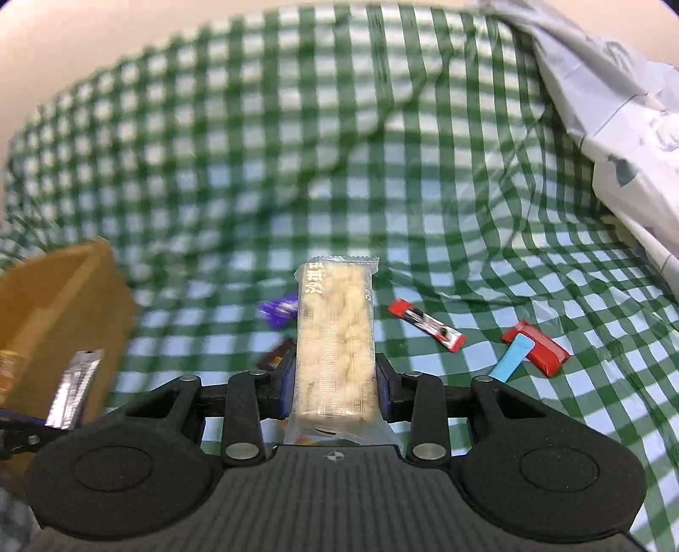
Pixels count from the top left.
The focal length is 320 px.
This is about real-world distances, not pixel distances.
As the crow flies, the point at <212, 431> to the point at <307, 66> is 51.5 centimeters.
For the point at <212, 431> versus the point at <574, 346>, the deeper object is the point at <574, 346>.
The distance between the lens and the point at <556, 53> is 36.9 centimeters.
The distance between the lens and the point at <346, 110> is 44.3 centimeters.
The camera is separated from the point at <236, 178> by 46.5 centimeters.
The distance between the lens and the point at <307, 66> is 42.3 centimeters.
The scene depth at the point at <145, 122> is 42.7 centimeters.
